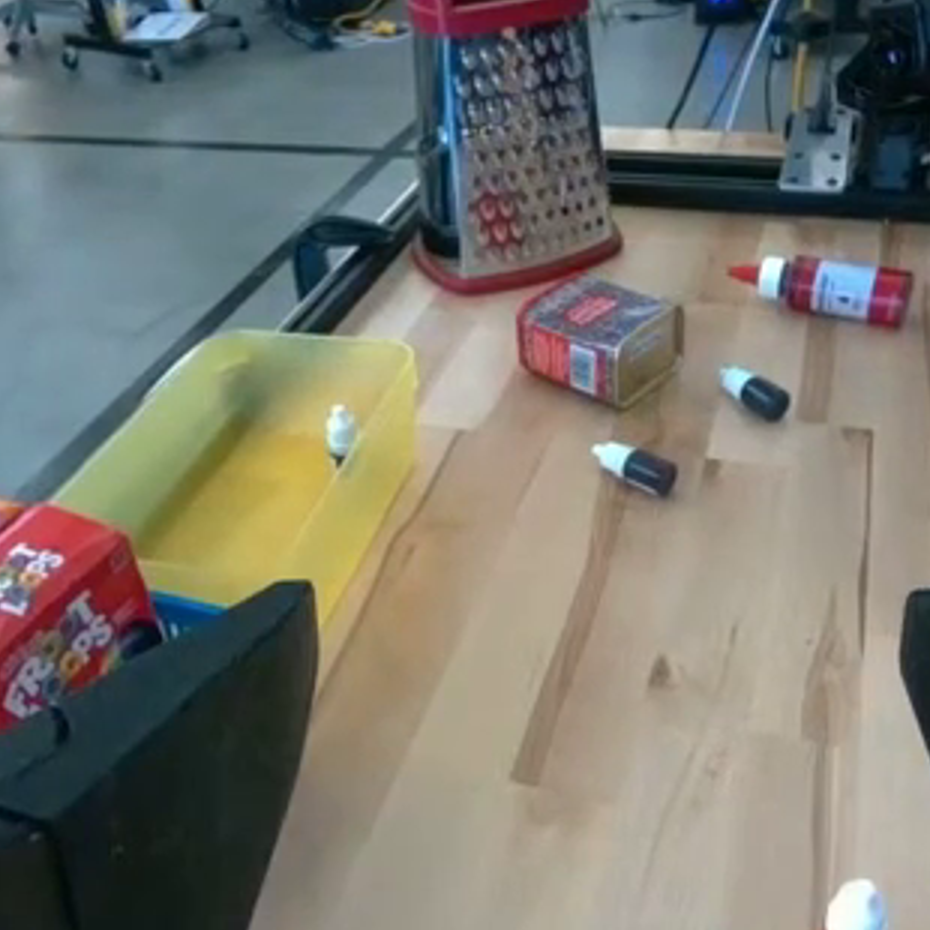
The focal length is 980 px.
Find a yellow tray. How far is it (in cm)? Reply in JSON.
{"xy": [211, 478], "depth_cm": 48.9}
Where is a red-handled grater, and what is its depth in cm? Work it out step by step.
Location: (520, 226)
Edges: (417, 101), (591, 96)
Size in the image = √((591 - 417)² + (101 - 96)²) = 174 px
Actual size ≈ 10.5 cm
Depth = focal length × actual size / size in the image = 980 × 10.5 / 174 = 59.1 cm
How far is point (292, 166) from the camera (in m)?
2.499
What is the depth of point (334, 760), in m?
0.367
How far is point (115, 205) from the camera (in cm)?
244.6
